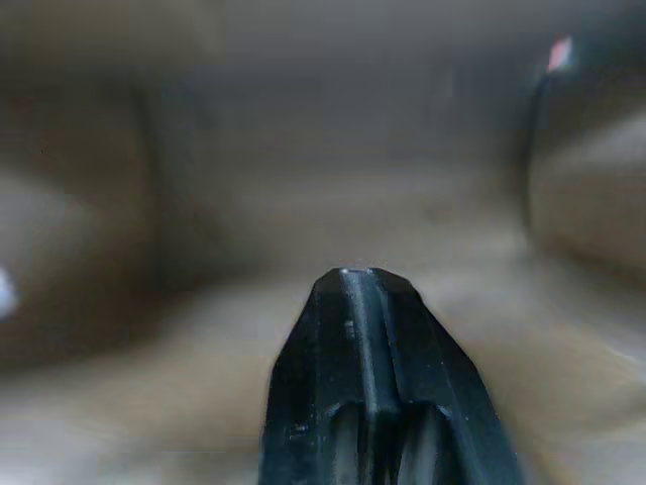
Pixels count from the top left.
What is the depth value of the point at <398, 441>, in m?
It's 0.060 meters away.
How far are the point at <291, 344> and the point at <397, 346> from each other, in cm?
Close to 1.8 centimeters.
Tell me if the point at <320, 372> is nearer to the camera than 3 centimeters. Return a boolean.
false
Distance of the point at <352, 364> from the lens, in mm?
It's roughly 63 millimeters from the lens.
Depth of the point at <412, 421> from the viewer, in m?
About 0.059 meters.
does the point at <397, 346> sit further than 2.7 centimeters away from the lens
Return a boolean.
true
